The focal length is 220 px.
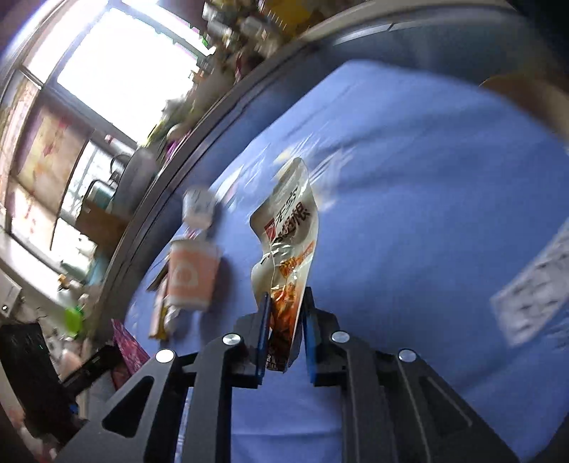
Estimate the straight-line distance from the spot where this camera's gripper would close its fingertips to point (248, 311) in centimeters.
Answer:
9.8

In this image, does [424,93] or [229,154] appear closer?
[424,93]

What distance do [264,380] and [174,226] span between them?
2.427 feet

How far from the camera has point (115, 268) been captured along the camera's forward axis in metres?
0.732

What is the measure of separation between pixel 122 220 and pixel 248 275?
129.7 centimetres

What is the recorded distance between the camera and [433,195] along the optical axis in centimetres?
13.2

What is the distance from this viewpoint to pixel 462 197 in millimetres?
115

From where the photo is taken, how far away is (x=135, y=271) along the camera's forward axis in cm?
78.1

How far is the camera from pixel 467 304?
93 millimetres

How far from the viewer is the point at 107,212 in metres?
1.002

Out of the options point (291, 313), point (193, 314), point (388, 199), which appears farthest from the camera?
point (193, 314)

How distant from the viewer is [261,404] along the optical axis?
15.1 cm

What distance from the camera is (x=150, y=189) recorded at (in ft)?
2.213

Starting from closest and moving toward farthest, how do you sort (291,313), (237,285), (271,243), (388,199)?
(291,313)
(271,243)
(388,199)
(237,285)

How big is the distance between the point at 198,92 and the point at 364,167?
1154mm

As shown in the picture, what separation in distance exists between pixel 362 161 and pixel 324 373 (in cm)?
18.4

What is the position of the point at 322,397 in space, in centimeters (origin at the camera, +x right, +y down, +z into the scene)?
(2.6, 11.0, 12.5)

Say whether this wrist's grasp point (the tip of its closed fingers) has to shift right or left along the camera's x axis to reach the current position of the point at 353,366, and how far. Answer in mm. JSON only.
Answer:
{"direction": "right", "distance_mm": 21}

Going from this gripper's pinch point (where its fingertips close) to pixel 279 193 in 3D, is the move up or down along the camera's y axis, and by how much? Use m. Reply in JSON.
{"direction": "up", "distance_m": 0.068}

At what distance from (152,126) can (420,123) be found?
53.87 inches

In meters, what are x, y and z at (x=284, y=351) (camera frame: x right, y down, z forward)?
(-0.001, 0.053, 0.097)

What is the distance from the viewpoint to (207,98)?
91.7cm

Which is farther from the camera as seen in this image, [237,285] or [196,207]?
[196,207]

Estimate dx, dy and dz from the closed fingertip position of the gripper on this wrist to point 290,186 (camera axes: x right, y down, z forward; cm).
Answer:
(0.1, -7.1, 0.2)

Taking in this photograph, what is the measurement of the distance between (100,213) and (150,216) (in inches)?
27.77

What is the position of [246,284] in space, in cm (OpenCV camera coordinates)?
(-4.3, 4.5, 23.3)

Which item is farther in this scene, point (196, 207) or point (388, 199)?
point (196, 207)
